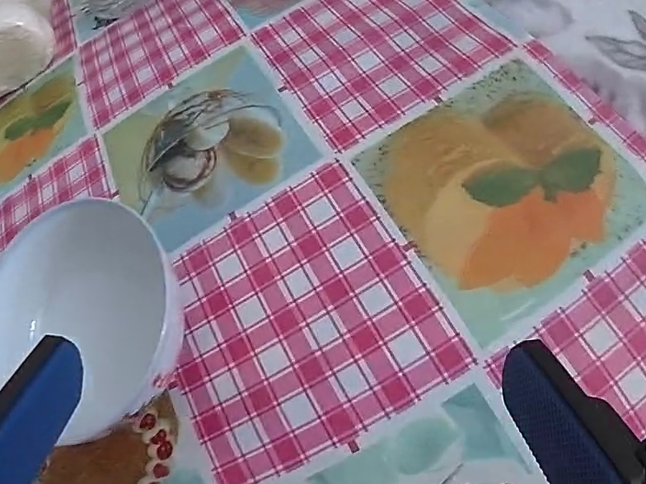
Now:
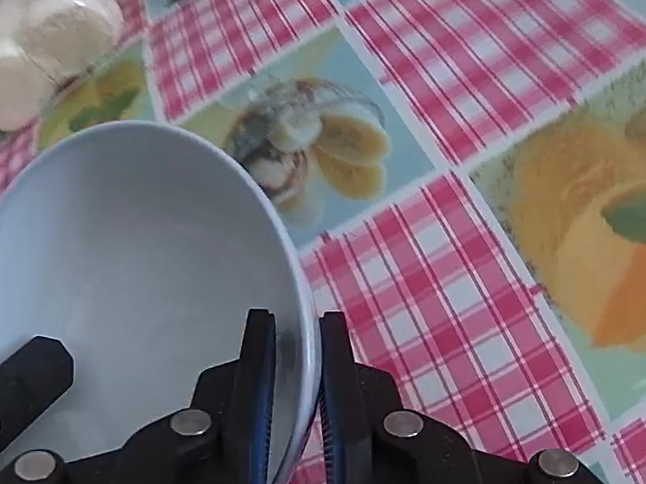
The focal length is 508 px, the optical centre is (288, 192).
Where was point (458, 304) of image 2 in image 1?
[343, 262]
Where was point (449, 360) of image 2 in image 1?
[338, 306]
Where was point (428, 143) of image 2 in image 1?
[317, 137]
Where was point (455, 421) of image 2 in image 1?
[346, 356]
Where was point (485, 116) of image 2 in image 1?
[365, 114]
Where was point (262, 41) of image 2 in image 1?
[179, 59]
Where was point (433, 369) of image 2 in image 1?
[325, 315]
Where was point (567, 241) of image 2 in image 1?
[433, 208]
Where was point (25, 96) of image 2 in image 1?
out of view
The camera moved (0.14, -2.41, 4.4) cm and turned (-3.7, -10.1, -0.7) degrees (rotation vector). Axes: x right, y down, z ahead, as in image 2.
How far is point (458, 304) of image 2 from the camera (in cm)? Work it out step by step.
Same point in image 1: (343, 262)
Lens distortion: too large to triangulate
Depth ≈ 17.9 cm
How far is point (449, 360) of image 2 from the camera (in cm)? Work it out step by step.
Same point in image 1: (338, 306)
Lens distortion: too large to triangulate
Depth ≈ 17.1 cm
